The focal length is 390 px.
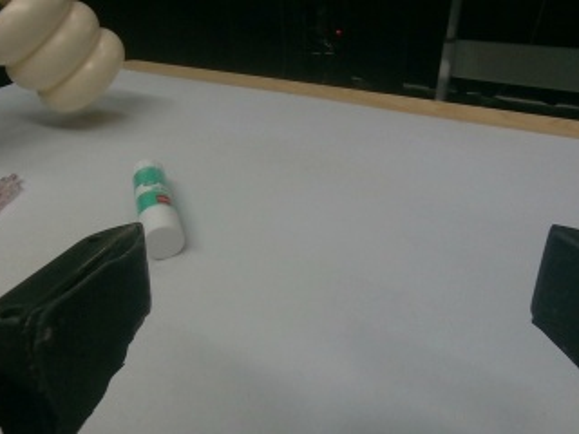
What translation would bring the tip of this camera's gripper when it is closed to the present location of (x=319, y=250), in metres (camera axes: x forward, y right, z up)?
(0.140, 0.007, -0.015)

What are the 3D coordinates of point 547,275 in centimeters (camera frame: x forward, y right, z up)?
(8.4, 5.7, -1.3)

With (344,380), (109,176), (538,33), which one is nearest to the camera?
(344,380)

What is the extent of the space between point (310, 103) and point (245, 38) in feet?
4.226

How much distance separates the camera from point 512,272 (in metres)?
0.225

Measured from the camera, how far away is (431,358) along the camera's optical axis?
186 mm

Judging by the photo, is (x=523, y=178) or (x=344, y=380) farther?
(x=523, y=178)

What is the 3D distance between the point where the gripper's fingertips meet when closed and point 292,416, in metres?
0.099

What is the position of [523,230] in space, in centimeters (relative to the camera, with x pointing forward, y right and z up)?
(25.3, 15.4, -0.9)

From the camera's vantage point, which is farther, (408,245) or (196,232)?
(196,232)

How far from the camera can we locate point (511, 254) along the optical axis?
0.237 m

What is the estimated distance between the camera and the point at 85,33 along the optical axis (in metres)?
0.379

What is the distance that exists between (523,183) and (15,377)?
32.7 cm

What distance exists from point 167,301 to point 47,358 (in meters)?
0.174

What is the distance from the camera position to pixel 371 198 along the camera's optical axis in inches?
11.57

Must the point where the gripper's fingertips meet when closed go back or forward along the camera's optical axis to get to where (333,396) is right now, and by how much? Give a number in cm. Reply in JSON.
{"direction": "forward", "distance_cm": 6.2}

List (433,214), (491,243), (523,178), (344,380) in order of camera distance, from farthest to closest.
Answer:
1. (523,178)
2. (433,214)
3. (491,243)
4. (344,380)

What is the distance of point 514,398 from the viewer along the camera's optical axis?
167mm

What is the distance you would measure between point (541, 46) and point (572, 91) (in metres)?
0.223

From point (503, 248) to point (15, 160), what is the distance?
42.4cm

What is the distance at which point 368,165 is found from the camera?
331mm

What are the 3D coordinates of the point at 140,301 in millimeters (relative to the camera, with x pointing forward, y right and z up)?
(81, -30, -17)

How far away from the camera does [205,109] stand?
452 mm

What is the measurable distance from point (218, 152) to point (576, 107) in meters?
1.936

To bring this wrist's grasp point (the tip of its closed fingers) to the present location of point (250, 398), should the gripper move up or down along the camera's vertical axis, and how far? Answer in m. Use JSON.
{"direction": "down", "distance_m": 0.075}

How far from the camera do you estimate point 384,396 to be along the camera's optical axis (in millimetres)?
173

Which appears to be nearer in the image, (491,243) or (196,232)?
(491,243)
